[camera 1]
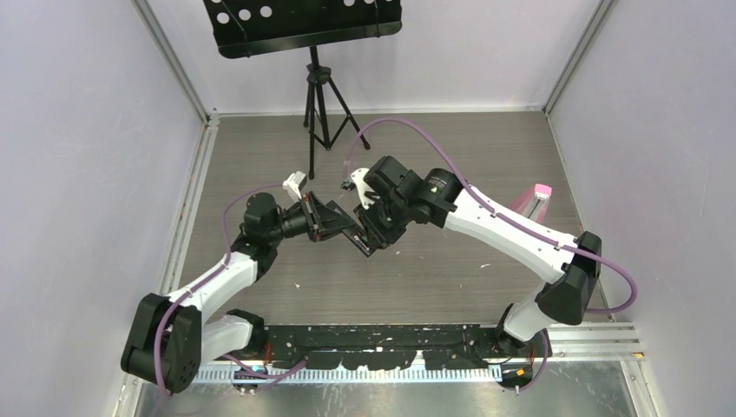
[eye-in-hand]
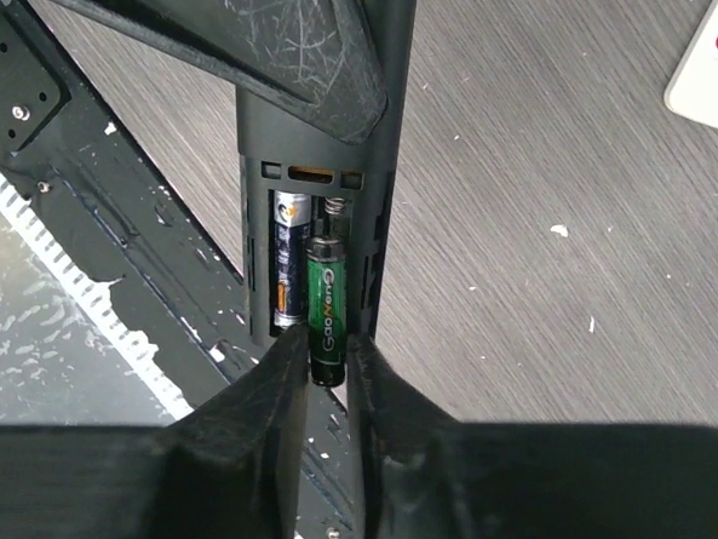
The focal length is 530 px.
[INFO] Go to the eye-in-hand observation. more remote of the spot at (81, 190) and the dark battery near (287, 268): the spot at (81, 190)
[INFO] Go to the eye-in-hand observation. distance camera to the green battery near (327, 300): 13.6 centimeters
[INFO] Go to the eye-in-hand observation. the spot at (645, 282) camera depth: 31.7 centimeters
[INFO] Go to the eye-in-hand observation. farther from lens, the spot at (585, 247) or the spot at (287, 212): the spot at (585, 247)
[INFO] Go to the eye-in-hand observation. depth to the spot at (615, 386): 34.2 centimeters
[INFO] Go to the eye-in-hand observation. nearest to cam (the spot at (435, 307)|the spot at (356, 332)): the spot at (356, 332)
